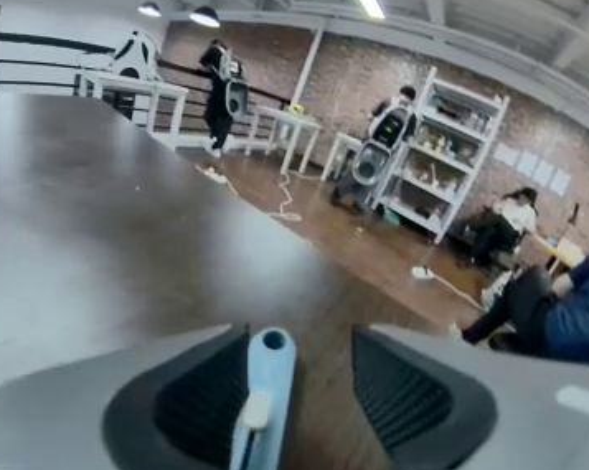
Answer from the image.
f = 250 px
At what distance from the camera does the surface at (497, 251) appear? Tell me briefly.
=> Maybe 2.99 metres.
checking depth order, the surface at (235, 18) or the surface at (500, 124) nearer the camera? Tell me briefly.
=> The surface at (500, 124) is closer.
Point to a utility knife, then give the depth in metres. If something is missing from the image, reply "absent".
=> (259, 414), 0.11 metres
